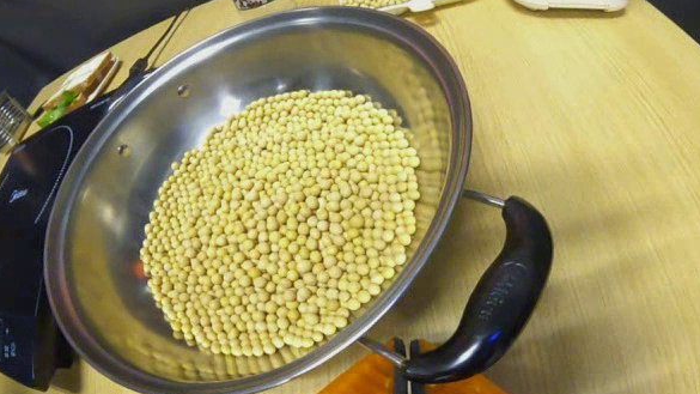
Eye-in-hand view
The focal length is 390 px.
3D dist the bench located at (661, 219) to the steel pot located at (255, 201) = 22.9 cm
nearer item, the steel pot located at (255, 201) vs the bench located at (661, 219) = the bench
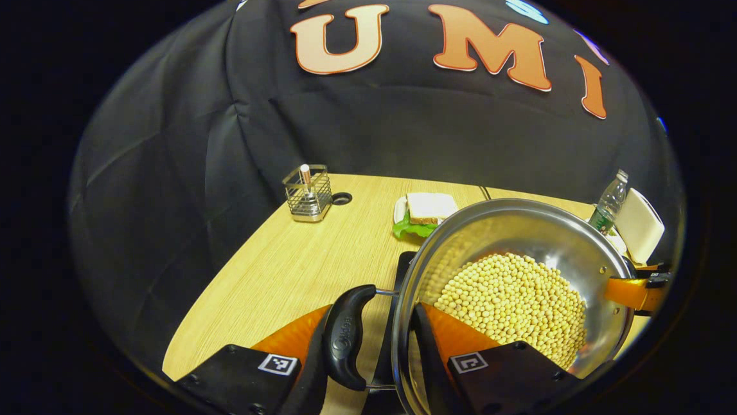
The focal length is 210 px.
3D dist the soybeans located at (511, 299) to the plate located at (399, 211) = 32.8 cm
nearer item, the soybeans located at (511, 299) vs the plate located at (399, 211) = the soybeans
